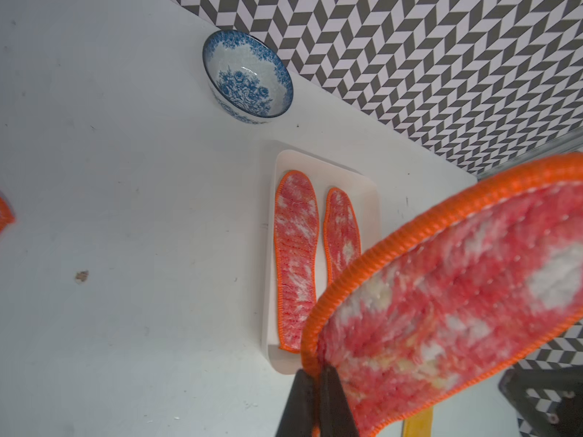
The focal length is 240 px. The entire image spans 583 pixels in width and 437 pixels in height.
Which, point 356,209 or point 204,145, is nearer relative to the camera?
point 204,145

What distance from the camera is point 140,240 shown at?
0.284 metres

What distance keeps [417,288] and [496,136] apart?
0.711 m

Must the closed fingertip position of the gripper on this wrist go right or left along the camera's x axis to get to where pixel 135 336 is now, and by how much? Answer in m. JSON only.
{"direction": "left", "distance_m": 0.166}

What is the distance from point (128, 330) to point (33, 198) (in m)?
0.155

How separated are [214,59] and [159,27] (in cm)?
10.0

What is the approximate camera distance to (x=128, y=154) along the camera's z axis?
30.7 centimetres

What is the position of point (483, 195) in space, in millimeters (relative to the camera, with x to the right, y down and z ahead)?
(54, -6, 67)

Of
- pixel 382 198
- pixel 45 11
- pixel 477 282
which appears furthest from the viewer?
pixel 382 198

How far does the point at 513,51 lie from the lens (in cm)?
41.6

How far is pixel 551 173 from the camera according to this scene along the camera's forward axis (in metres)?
0.065

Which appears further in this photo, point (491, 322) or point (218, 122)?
point (218, 122)

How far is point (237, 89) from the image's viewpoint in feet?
1.265

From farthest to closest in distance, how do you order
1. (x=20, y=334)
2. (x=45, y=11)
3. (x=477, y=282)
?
(x=45, y=11)
(x=20, y=334)
(x=477, y=282)

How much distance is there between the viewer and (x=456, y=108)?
20.63 inches

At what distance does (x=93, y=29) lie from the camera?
1.105 ft

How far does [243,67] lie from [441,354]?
41.9cm

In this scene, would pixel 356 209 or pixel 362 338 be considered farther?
pixel 356 209

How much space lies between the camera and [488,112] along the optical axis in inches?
20.79

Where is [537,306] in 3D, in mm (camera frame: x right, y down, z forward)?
(89, 30, 84)

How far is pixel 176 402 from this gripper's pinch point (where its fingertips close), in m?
0.239

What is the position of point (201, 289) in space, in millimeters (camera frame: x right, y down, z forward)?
(-108, 81, 296)

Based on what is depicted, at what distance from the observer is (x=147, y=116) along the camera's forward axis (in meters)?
0.332

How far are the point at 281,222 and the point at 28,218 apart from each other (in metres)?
0.264

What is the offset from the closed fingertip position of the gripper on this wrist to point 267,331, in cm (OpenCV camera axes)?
(-3.3, 7.9, 21.1)

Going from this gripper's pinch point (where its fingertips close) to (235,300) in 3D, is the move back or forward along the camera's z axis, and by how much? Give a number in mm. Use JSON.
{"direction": "forward", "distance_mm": 216}

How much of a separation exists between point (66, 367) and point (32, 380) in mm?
22
